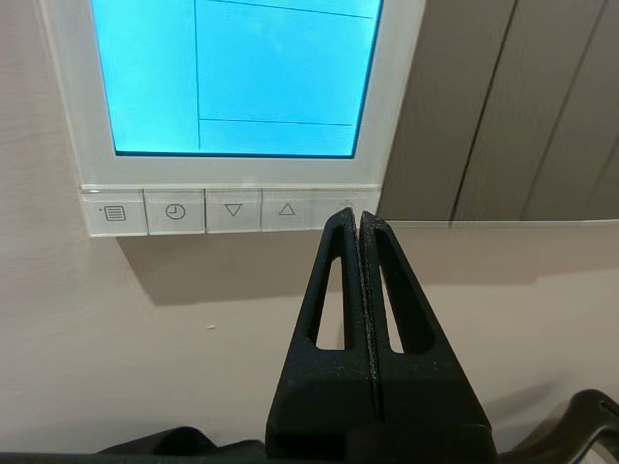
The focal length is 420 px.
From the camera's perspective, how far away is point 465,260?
181 mm

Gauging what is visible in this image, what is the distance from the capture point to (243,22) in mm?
97

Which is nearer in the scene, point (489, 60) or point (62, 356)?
point (489, 60)

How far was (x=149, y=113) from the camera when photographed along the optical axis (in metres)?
0.10

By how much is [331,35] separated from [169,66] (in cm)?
3.9

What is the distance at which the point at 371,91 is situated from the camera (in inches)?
4.39

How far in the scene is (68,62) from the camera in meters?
0.09

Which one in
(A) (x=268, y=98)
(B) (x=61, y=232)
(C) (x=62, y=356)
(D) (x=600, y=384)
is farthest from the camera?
(D) (x=600, y=384)

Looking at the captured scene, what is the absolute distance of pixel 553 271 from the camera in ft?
0.65

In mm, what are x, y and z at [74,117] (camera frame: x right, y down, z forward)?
(-55, -27, 100)

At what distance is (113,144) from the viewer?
4.17 inches

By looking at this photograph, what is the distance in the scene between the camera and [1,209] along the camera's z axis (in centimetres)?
12.5

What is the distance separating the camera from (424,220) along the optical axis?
0.14 m

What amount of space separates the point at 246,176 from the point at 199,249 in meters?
0.04

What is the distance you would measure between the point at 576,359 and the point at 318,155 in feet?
0.77

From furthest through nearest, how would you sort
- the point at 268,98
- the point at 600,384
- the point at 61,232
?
the point at 600,384
the point at 61,232
the point at 268,98

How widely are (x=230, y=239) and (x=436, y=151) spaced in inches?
2.95

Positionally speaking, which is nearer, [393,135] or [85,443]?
[393,135]

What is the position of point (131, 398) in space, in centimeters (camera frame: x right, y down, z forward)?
(-7.8, 7.3, 18.4)

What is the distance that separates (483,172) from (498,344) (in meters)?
0.13

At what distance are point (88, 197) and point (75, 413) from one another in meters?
0.12

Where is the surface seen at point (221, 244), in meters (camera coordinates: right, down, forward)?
(-0.031, 0.004, 0.149)

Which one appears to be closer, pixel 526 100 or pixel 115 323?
pixel 526 100
